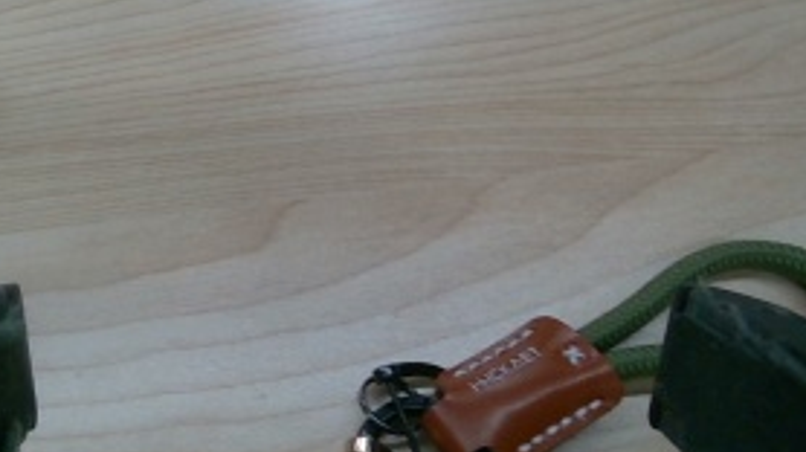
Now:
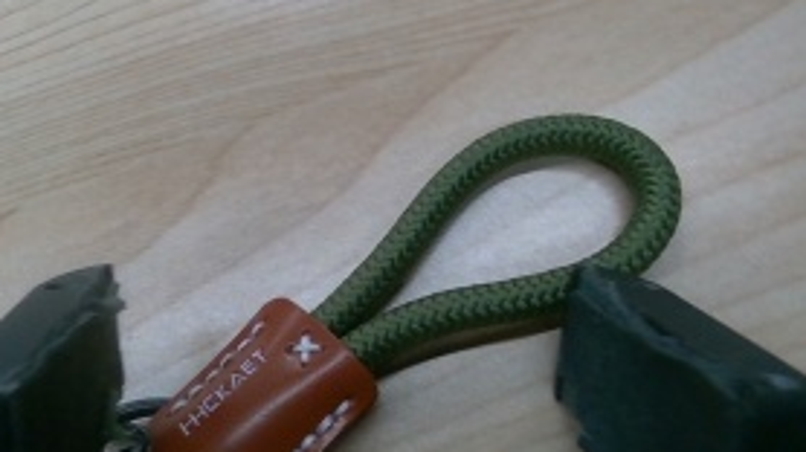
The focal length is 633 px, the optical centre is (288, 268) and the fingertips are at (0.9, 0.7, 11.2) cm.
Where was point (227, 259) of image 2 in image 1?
[479, 272]
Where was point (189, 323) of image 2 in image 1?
[447, 313]
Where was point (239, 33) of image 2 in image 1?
[498, 105]
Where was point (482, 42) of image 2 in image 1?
[691, 153]
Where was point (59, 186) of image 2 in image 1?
[342, 190]
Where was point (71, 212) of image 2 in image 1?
[351, 212]
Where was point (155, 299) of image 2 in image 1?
[419, 291]
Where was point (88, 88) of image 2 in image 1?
[371, 120]
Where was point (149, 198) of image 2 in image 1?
[418, 214]
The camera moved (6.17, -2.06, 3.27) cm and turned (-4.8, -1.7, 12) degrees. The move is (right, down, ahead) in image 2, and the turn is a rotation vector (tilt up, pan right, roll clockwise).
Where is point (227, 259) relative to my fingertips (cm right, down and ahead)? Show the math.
Same point in image 1: (479, 272)
Lens distortion: small
Without the rotation = (479, 272) rotated by (4.8, 1.7, -12) degrees = (492, 177)
Parallax in x = 492 - 227 = 265 px
Pixels from centre = 492 - 288 = 204 px
Depth = (focal length × move right - pixels from centre × move ahead) / parallax = (633 × 6.17 - 204 × 3.27) / 265 = (3905.61 - 667.08) / 265 = 3238.53 / 265 = 12.2 cm
Right of the camera = (x - centre x) × depth / focal length = (227 - 288) × 12.2 / 633 = -1.2 cm
Down from the camera = (y - centre y) × depth / focal length = (259 - 268) × 12.2 / 633 = -0.2 cm
From the fingertips = (right, down, depth) - fingertips = (-1.2, -0.2, 12.2) - (0.9, 0.7, 11.2) = (-2.1, -0.9, 1.0) cm
Is that point where the fingertips would close? maybe
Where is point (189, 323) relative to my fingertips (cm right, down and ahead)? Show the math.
Same point in image 1: (447, 313)
Lens distortion: small
Without the rotation = (447, 313) rotated by (4.8, 1.7, -12) degrees = (467, 224)
Parallax in x = 467 - 189 = 278 px
Pixels from centre = 467 - 288 = 179 px
Depth = (focal length × move right - pixels from centre × move ahead) / parallax = (633 × 6.17 - 179 × 3.27) / 278 = (3905.61 - 585.33) / 278 = 3320.28 / 278 = 11.9 cm
Right of the camera = (x - centre x) × depth / focal length = (189 - 288) × 11.9 / 633 = -1.9 cm
Down from the camera = (y - centre y) × depth / focal length = (323 - 268) × 11.9 / 633 = 1.0 cm
From the fingertips = (right, down, depth) - fingertips = (-1.9, 1.0, 11.9) - (0.9, 0.7, 11.2) = (-2.8, 0.3, 0.7) cm
Is that point where the fingertips would close? maybe
